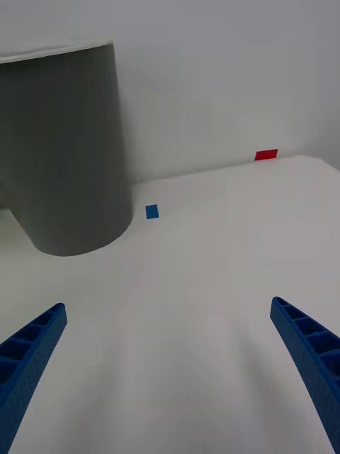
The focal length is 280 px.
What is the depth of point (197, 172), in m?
0.542
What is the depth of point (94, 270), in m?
0.350
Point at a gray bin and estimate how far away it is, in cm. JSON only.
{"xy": [63, 163], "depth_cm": 29.9}
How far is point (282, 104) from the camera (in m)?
0.489
